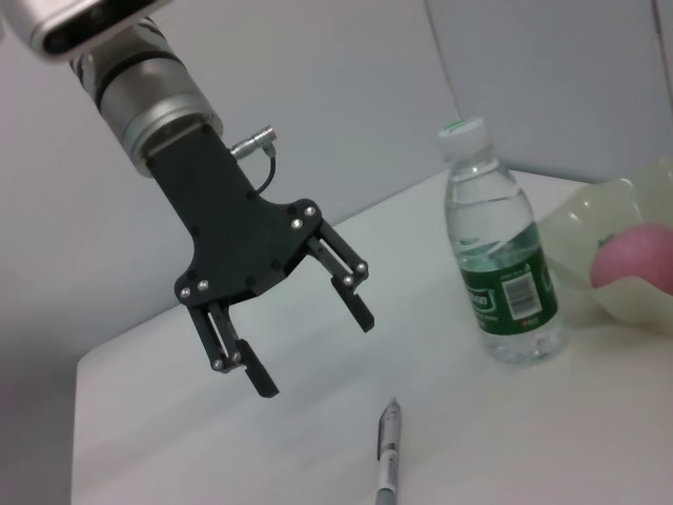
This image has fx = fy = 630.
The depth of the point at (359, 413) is 48.7 cm.
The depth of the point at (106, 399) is 68.0 cm.
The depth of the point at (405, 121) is 91.5 cm.
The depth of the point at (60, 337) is 81.1 cm.
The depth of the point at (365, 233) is 84.4 cm.
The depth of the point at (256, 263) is 36.1 cm.
